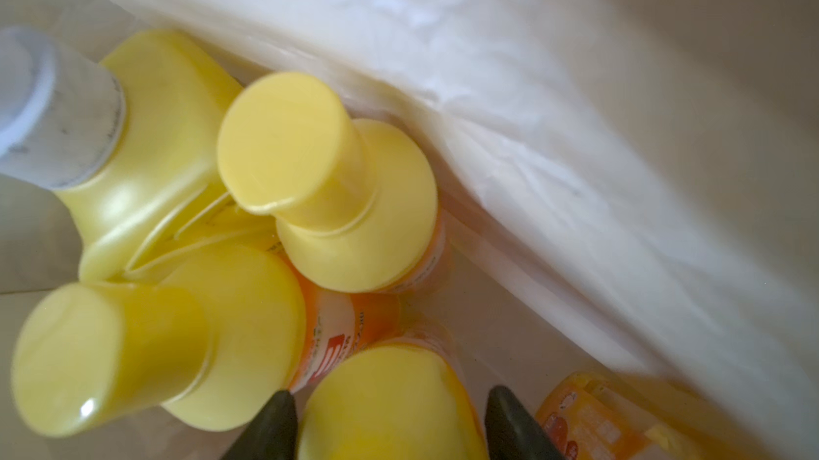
to reach the yellow cap at pixel (112, 344) do the jaws go right? -> No
From the camera, how far is the yellow cap at pixel (112, 344), in centimetres? -> It's 6.4 centimeters away.
From the jaws, how far left or right is the small bottle at pixel (194, 344), in centimetres? -> Approximately 4.9 centimeters to the left.
Where does the yellow cap at pixel (112, 344) lie vertically with respect to the gripper's line of approach, according to the wrist camera, in centimetres? -> Shift 3.9 centimeters up to line up.
